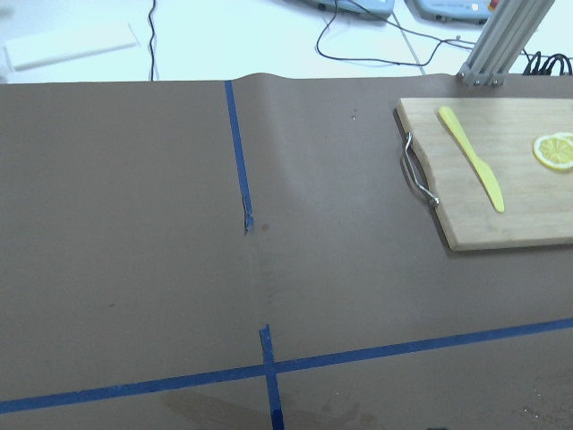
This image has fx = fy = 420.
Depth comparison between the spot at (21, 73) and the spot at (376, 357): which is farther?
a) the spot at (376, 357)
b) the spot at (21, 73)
b) the spot at (21, 73)
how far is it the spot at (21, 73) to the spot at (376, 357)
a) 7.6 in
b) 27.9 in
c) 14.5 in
b) 27.9 in
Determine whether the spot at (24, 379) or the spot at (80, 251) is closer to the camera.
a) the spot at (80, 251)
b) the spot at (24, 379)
b) the spot at (24, 379)
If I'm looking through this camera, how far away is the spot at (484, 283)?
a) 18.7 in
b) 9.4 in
a) 18.7 in
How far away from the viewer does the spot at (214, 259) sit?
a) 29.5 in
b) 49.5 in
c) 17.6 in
c) 17.6 in
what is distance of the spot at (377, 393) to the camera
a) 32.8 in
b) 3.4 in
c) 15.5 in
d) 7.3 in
c) 15.5 in
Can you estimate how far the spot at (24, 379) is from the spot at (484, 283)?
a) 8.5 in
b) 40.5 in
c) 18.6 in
c) 18.6 in
